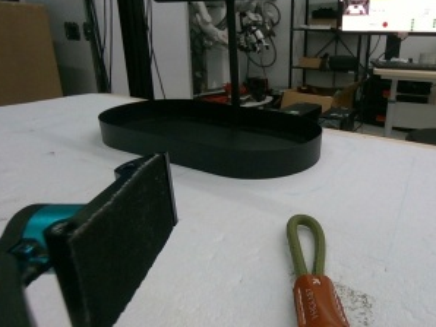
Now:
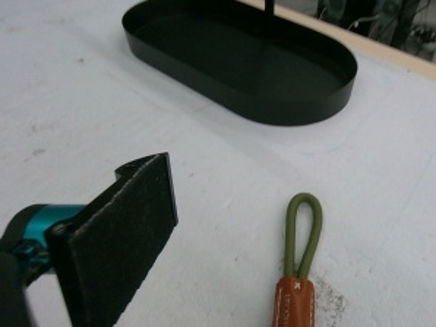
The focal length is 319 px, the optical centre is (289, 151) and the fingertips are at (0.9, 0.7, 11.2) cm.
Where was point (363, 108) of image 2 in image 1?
[334, 161]
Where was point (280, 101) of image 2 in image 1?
[259, 151]
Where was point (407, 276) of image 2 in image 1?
[424, 269]
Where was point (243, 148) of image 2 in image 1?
[229, 196]
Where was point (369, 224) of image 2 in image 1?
[370, 234]
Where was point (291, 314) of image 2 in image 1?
[318, 304]
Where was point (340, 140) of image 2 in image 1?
[320, 183]
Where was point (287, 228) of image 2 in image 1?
[291, 243]
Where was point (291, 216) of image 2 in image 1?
[293, 232]
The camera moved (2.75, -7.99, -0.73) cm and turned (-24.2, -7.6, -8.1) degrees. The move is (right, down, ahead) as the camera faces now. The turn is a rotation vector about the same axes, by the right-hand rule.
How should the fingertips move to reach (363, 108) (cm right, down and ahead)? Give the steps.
In image 1: (334, 161)
Lens distortion: small
Corrected for the turn = (334, 161) rotated by (24.2, 7.6, 8.1) degrees = (392, 29)
Parallax in y = 29 − 108 = -79 px
Pixels from centre = 29 − 151 = -122 px
Depth = (focal length × move down − pixels from centre × move ahead) / parallax = (319 × (-7.99) − (-122) × (-0.73)) / (-79) = (-2548.81 − 89.06) / (-79) = -2637.87 / (-79) = 33.4 cm
Right of the camera = (x − centre x) × depth / focal length = (363 − 289) × 33.4 / 319 = 7.7 cm
Down from the camera = (y − centre y) × depth / focal length = (108 − 151) × 33.4 / 319 = -4.5 cm
Offset = (right, down, depth) − fingertips = (7.7, -4.5, 33.4) − (0.9, 0.7, 11.2) = (6.8, -5.2, 22.2) cm
Between the fingers? no
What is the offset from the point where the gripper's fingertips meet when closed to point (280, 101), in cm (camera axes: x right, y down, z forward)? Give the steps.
In image 1: (259, 151)
Lens distortion: small
Corrected for the turn = (259, 151) rotated by (24.2, 7.6, 8.1) degrees = (312, 7)
Parallax in y = 7 − 101 = -94 px
Pixels from centre = 7 − 151 = -144 px
Depth = (focal length × move down − pixels from centre × move ahead) / parallax = (319 × (-7.99) − (-144) × (-0.73)) / (-94) = (-2548.81 − 105.12) / (-94) = -2653.93 / (-94) = 28.2 cm
Right of the camera = (x − centre x) × depth / focal length = (280 − 289) × 28.2 / 319 = -0.8 cm
Down from the camera = (y − centre y) × depth / focal length = (101 − 151) × 28.2 / 319 = -4.4 cm
Offset = (right, down, depth) − fingertips = (-0.8, -4.4, 28.2) − (0.9, 0.7, 11.2) = (-1.7, -5.1, 17.0) cm
Between the fingers? no
